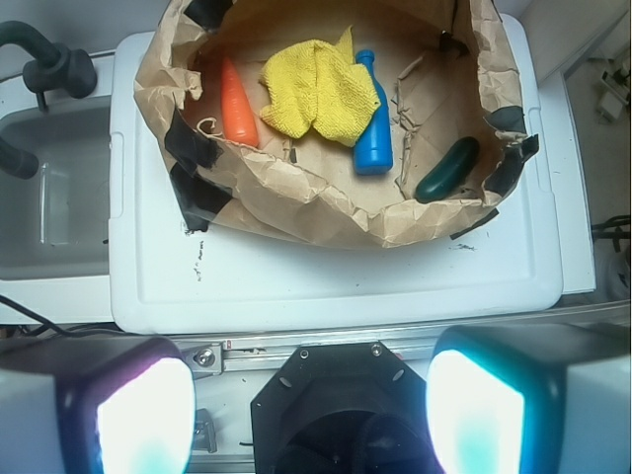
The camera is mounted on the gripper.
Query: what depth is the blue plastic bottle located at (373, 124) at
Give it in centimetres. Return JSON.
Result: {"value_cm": 27.7}
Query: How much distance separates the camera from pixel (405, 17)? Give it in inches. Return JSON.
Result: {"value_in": 11.6}
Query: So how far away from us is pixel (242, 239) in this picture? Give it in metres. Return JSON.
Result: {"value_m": 0.301}
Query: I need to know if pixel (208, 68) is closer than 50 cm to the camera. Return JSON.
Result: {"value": true}
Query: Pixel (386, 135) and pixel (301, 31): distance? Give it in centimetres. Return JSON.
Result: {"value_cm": 13.7}
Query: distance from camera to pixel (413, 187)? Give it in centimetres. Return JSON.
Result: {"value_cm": 29.4}
